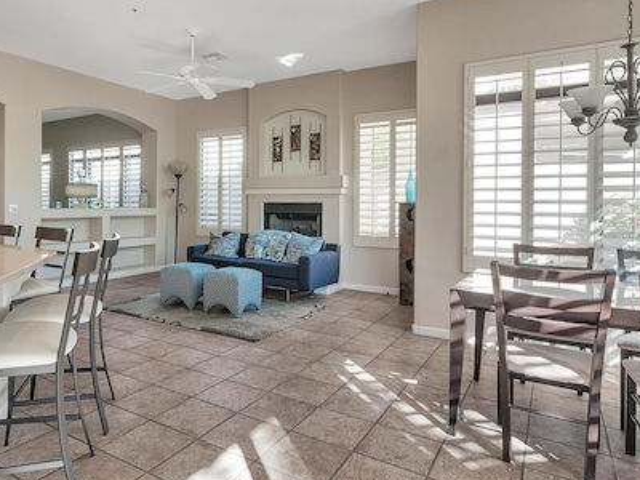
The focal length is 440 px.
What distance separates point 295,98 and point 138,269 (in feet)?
12.7

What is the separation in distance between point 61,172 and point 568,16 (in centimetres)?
962

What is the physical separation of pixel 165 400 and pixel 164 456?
0.62 metres

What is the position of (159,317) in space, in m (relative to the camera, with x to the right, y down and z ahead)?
(-1.74, 0.83, 4.62)

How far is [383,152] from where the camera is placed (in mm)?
6299

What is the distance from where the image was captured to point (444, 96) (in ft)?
13.9

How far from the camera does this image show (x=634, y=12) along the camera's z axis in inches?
144

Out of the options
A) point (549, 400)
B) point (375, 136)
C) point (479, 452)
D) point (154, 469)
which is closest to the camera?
point (154, 469)

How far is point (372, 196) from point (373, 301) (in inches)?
58.4

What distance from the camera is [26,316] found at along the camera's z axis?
2.13 metres

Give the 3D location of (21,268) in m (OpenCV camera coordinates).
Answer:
(-1.28, 0.12, 1.74)

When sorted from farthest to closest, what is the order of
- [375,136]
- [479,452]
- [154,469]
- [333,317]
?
[375,136], [333,317], [479,452], [154,469]

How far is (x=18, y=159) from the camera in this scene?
5108mm

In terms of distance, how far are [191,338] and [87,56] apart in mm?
3949

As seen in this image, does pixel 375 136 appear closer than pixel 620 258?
No

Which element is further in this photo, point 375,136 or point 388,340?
point 375,136

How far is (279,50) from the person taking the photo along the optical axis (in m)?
5.35

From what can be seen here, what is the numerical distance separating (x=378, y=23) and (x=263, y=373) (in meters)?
3.68

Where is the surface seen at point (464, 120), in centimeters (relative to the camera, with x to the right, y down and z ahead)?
(126, -109, 416)

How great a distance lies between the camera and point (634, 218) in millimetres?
3758

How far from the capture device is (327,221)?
259 inches

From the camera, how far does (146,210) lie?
24.1 ft

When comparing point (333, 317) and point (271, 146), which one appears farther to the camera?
point (271, 146)
